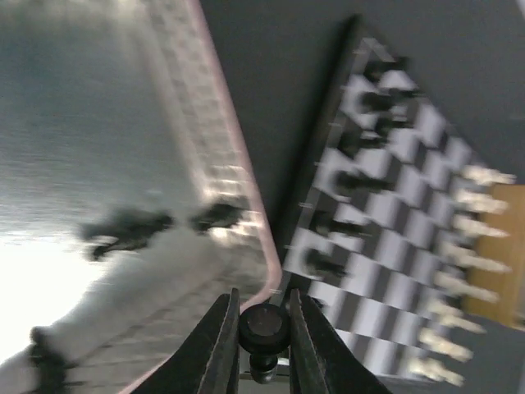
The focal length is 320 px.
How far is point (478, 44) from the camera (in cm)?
38.7
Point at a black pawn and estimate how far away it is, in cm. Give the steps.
Position in the image: (323, 225)
Endpoints: (311, 219), (358, 236)
Span in the image = √((358 − 311)² + (236 − 219)²) = 50 px
True span ≈ 3.6 cm
Distance = focal length × true span ÷ span in the image = 320 × 3.6 ÷ 50 = 23.0 cm
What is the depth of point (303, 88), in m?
0.240
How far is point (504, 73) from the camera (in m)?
0.436
